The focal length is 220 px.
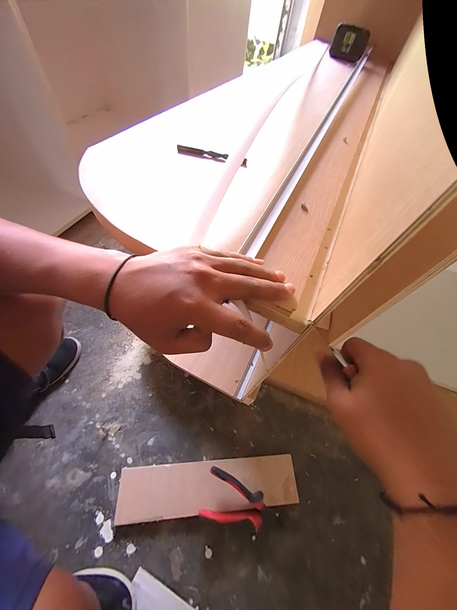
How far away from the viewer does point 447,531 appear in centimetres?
11.4

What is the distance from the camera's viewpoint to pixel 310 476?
0.560 meters

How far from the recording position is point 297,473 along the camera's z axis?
1.810 ft

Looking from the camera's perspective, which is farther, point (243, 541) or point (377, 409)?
point (243, 541)

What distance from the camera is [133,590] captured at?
411 millimetres

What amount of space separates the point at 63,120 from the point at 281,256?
4.026 feet

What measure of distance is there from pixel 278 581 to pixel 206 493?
0.680 ft

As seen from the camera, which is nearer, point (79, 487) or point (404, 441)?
point (404, 441)

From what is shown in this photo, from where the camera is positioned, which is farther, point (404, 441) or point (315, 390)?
point (315, 390)

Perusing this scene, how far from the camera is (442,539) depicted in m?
0.114

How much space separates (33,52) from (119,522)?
1.228m

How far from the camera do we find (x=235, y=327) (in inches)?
6.63

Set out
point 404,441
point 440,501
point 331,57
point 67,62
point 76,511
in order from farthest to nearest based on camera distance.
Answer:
point 331,57
point 67,62
point 76,511
point 404,441
point 440,501

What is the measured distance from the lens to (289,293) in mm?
207

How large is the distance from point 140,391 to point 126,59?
52.71 inches

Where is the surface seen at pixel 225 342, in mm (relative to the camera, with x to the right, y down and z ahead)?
(-8, 101, 605)

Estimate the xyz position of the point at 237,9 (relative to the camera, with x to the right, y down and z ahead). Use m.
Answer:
(0.047, -1.527, 1.156)

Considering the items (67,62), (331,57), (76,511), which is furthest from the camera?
(331,57)

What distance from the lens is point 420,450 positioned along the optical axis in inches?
5.28

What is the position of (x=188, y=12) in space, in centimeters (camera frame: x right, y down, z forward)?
(-17.5, -127.5, 97.6)

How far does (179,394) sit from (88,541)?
0.320 m

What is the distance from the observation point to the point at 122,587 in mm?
410

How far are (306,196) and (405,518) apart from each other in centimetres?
33.0
